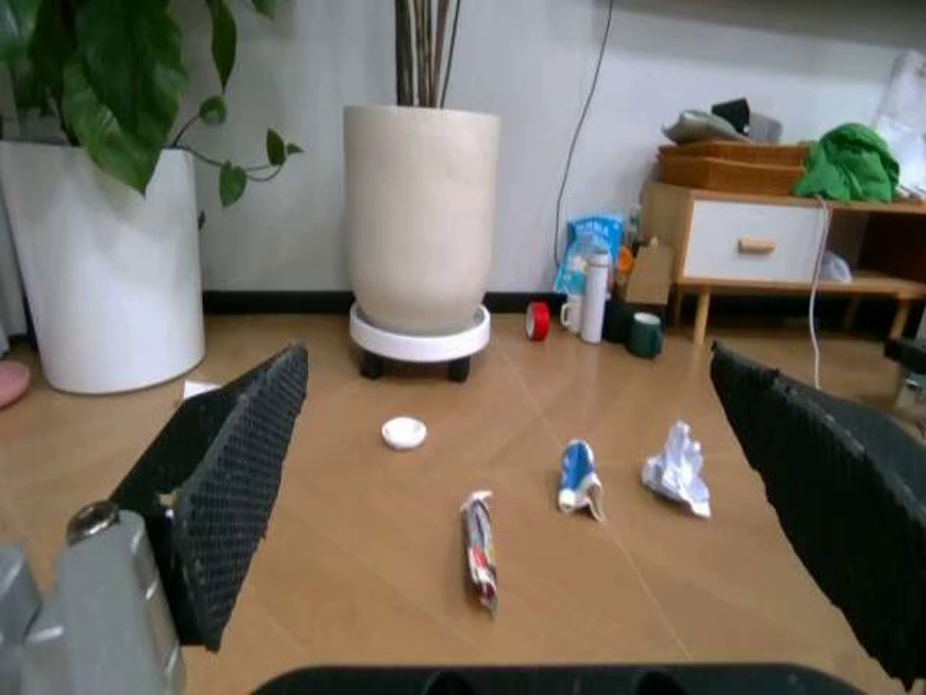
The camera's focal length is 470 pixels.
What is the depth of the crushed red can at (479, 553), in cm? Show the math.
True span: about 16.5 cm
Edges: (475, 493), (483, 605)
Apparent span = sqrt((483 - 475)^2 + (605 - 493)^2) = 112 px
Distance from the camera = focal length * true span / apparent span = 470 * 16.5 / 112 = 69.2 cm
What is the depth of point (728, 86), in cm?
172.1
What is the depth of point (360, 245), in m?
1.167
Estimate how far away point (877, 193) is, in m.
1.577
